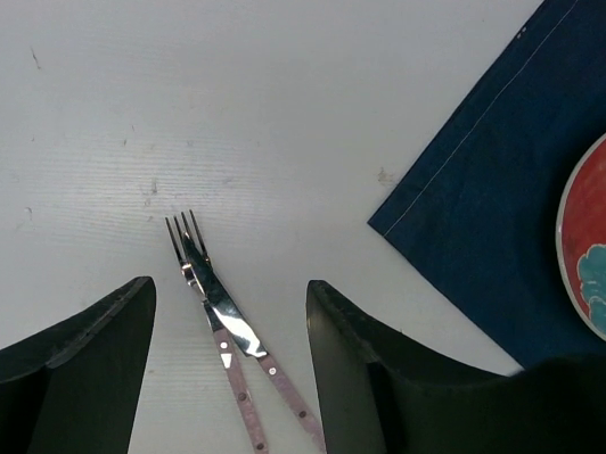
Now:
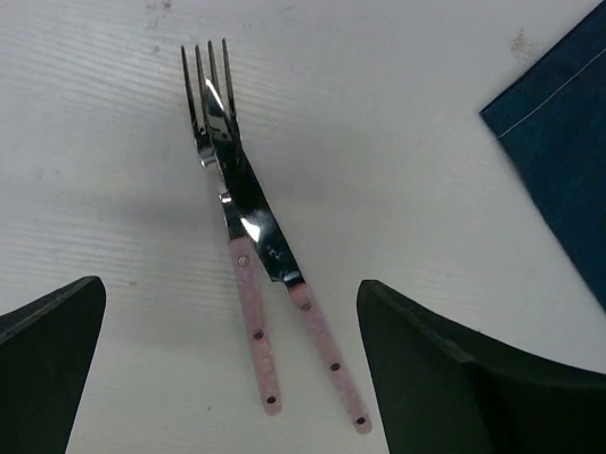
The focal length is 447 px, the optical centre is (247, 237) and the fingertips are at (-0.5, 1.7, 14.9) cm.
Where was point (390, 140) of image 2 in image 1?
[310, 249]
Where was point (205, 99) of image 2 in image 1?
[185, 242]
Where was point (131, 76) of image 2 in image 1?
[137, 236]
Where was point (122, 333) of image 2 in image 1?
[147, 409]
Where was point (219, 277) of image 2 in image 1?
[209, 359]
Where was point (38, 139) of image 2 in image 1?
[82, 283]
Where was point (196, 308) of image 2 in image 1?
[197, 384]
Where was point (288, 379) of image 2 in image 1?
[271, 430]
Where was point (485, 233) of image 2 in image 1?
[393, 303]
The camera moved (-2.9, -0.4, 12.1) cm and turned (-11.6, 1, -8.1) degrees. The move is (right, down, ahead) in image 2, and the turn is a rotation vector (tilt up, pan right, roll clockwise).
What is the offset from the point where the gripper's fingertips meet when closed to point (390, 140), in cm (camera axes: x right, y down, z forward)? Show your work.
Same point in image 1: (310, 249)
Lens distortion: small
Corrected for the turn = (310, 249) rotated by (11.6, -1, 8.1) degrees = (307, 166)
Shift in x = 307 - 390 = -83 px
Pixels from centre = 307 - 247 = 60 px
Depth = (focal length * move right - pixels from centre * move ahead) / shift = (447 * (-2.9) - 60 * 12.1) / (-83) = (-1296.3 - 726) / (-83) = -2022.3 / (-83) = 24.4 cm
Right of the camera = (x - centre x) * depth / focal length = (390 - 247) * 24.4 / 447 = 7.8 cm
Down from the camera = (y - centre y) * depth / focal length = (140 - 237) * 24.4 / 447 = -5.3 cm
From the fingertips = (right, down, depth) - fingertips = (7.8, -5.3, 24.4) - (-0.5, 1.7, 14.9) = (8.3, -7.0, 9.5) cm
Is that point where the fingertips would close? no
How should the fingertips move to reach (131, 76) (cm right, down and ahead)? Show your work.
Same point in image 1: (137, 236)
Lens distortion: small
Corrected for the turn = (137, 236) rotated by (11.6, -1, 8.1) degrees = (134, 128)
Shift in y = 128 - 76 = 52 px
Pixels from centre = 128 - 237 = -109 px
Depth = (focal length * move down - pixels from centre * move ahead) / shift = (447 * (-0.4) - (-109) * 12.1) / 52 = (-178.8 - (-1318.9)) / 52 = 1140.1 / 52 = 21.9 cm
Right of the camera = (x - centre x) * depth / focal length = (131 - 247) * 21.9 / 447 = -5.7 cm
Down from the camera = (y - centre y) * depth / focal length = (76 - 237) * 21.9 / 447 = -7.9 cm
From the fingertips = (right, down, depth) - fingertips = (-5.7, -7.9, 21.9) - (-0.5, 1.7, 14.9) = (-5.2, -9.6, 7.0) cm
Is that point where the fingertips would close? no
